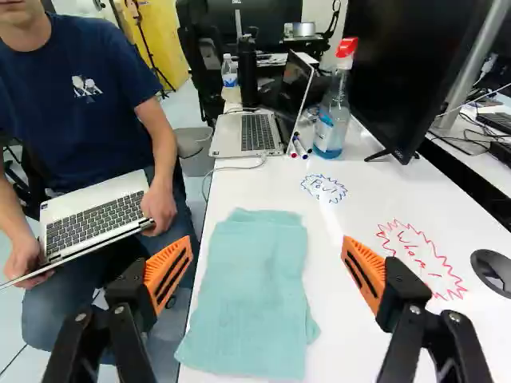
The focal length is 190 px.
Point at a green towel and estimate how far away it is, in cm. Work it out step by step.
Pixel: (251, 291)
Endpoints: (203, 278), (309, 309)
Apparent span = sqrt((309 - 203)**2 + (309 - 278)**2) = 110 px
Actual span ~ 16.2 cm
Distance from the camera = focal length * actual span / apparent span = 190 * 16.2 / 110 = 28.0 cm
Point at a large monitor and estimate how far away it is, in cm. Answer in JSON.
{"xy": [415, 72], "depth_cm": 38.9}
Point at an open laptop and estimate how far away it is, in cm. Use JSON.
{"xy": [249, 134], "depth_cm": 64.5}
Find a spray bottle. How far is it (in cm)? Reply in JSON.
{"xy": [332, 128], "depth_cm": 48.7}
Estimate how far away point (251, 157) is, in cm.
56.3
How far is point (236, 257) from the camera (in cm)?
31.8
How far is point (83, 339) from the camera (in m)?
0.091
